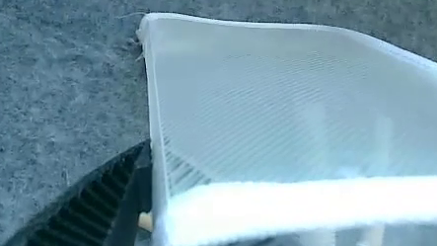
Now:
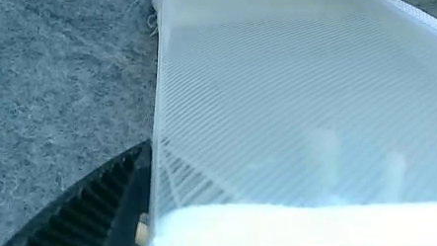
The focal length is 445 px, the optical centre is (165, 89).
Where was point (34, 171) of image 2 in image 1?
[40, 169]
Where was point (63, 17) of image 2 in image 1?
[53, 22]
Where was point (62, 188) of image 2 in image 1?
[68, 182]
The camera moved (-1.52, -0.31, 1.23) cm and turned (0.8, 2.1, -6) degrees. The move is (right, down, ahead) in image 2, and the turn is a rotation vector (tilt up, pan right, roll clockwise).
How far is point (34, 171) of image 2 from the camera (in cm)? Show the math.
In image 1: (40, 169)
Lens distortion: small
Corrected for the turn = (40, 169) rotated by (-0.8, -2.1, 6) degrees = (14, 162)
Parallax in x = 14 - 34 = -20 px
Pixels from centre = 14 - 165 = -151 px
Depth = (focal length · move right - pixels from centre · move ahead) / parallax = (445 · (-1.52) - (-151) · 1.23) / (-20) = (-676.4 - (-185.73)) / (-20) = -490.67 / (-20) = 24.5 cm
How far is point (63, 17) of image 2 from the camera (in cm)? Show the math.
In image 1: (53, 22)
Lens distortion: small
Corrected for the turn = (53, 22) rotated by (-0.8, -2.1, 6) degrees = (43, 15)
Parallax in x = 43 - 63 = -20 px
Pixels from centre = 43 - 165 = -122 px
Depth = (focal length · move right - pixels from centre · move ahead) / parallax = (445 · (-1.52) - (-122) · 1.23) / (-20) = (-676.4 - (-150.06)) / (-20) = -526.34 / (-20) = 26.3 cm
